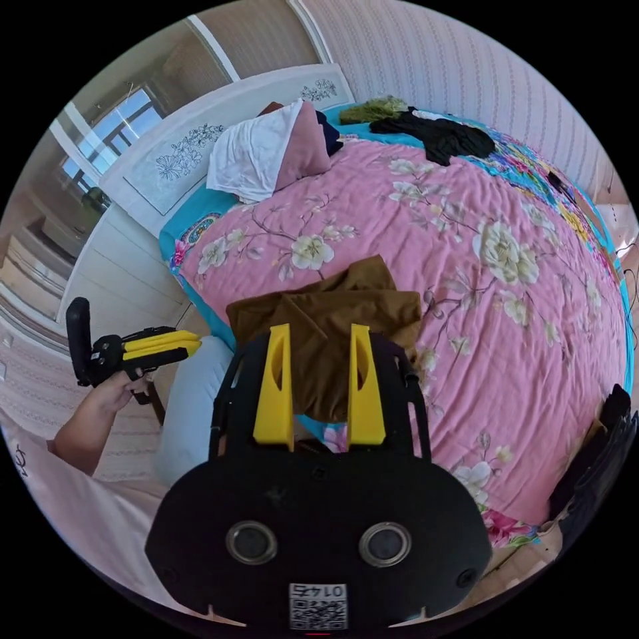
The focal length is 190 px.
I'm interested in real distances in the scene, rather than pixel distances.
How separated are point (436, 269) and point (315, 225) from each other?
24.6 cm

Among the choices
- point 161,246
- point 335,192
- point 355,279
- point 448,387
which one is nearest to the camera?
point 448,387

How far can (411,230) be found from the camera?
0.994 ft

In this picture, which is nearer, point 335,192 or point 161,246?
point 335,192

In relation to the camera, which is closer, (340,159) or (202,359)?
(202,359)

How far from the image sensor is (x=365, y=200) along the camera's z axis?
351 millimetres

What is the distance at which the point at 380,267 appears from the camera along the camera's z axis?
0.894 ft

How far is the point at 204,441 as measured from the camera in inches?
9.44

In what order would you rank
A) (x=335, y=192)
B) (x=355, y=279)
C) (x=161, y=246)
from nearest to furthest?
(x=355, y=279)
(x=335, y=192)
(x=161, y=246)

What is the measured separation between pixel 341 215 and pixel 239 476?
413mm

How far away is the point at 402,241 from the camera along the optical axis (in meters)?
0.298

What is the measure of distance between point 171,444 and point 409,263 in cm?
50.9

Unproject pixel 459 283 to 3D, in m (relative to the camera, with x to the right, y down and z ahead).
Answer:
(0.222, -0.071, 0.248)

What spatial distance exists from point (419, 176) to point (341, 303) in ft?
1.386

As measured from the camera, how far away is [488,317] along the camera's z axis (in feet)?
0.712

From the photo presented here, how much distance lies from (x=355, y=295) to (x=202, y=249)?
46.2 cm

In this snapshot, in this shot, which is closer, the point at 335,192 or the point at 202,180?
the point at 335,192

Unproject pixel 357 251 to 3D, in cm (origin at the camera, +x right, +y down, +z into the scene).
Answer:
(6.2, -13.1, 30.7)

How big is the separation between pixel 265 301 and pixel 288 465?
11.21 inches

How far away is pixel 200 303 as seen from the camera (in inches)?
16.99

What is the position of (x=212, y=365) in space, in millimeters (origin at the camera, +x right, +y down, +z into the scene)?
(-208, 72, 318)

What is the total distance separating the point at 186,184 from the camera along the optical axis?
1.954 ft

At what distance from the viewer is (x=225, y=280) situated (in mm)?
371
